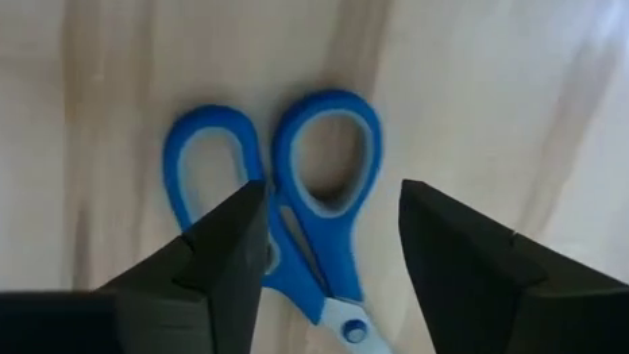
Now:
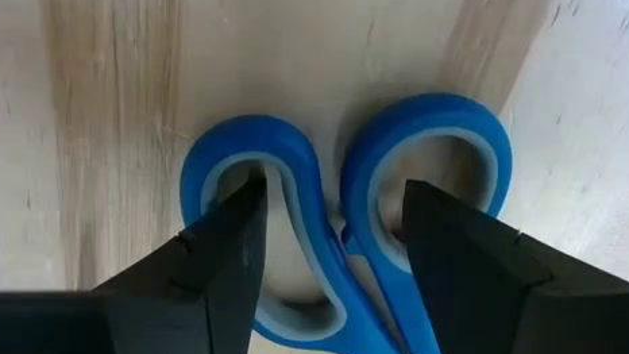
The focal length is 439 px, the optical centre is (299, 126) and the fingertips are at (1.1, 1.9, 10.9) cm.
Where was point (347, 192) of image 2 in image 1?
[279, 156]
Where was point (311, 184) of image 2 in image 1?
[252, 152]
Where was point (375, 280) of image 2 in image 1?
[299, 226]
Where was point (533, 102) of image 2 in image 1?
[391, 87]
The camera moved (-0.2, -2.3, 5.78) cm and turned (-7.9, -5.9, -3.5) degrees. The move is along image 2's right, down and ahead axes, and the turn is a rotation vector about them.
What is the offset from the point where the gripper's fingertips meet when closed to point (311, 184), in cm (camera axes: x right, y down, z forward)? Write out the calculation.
Match in image 1: (252, 152)
Lens distortion: small
With the camera's turn undone = (252, 152) rotated by (7.9, 5.9, 3.5) degrees = (298, 90)
Shift in y = 90 - 184 = -94 px
Pixels from centre = 90 - 126 = -36 px
Depth = (focal length × move down - pixels from centre × move ahead) / shift = (439 × (-2.3) - (-36) × 5.78) / (-94) = (-1009.7 - (-208.08)) / (-94) = -801.62 / (-94) = 8.5 cm
Right of the camera = (x - centre x) × depth / focal length = (311 - 299) × 8.5 / 439 = 0.2 cm
Down from the camera = (y - centre y) × depth / focal length = (184 - 126) × 8.5 / 439 = 1.1 cm
From the fingertips = (right, down, depth) - fingertips = (0.2, 1.1, 8.5) - (1.1, 1.9, 10.9) = (-0.9, -0.8, -2.4) cm
Between the fingers? maybe
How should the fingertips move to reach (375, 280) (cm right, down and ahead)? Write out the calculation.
Match in image 1: (299, 226)
Lens distortion: small
With the camera's turn undone = (299, 226) rotated by (7.9, 5.9, 3.5) degrees = (340, 165)
Shift in y = 165 - 280 = -115 px
Pixels from centre = 165 - 126 = 39 px
Depth = (focal length × move down - pixels from centre × move ahead) / shift = (439 × (-2.3) - 39 × 5.78) / (-115) = (-1009.7 - 225.42) / (-115) = -1235.12 / (-115) = 10.7 cm
Right of the camera = (x - centre x) × depth / focal length = (375 - 299) × 10.7 / 439 = 1.9 cm
Down from the camera = (y - centre y) × depth / focal length = (280 - 126) × 10.7 / 439 = 3.8 cm
From the fingertips = (right, down, depth) - fingertips = (1.9, 3.8, 10.7) - (1.1, 1.9, 10.9) = (0.8, 1.9, -0.2) cm
Between the fingers? maybe
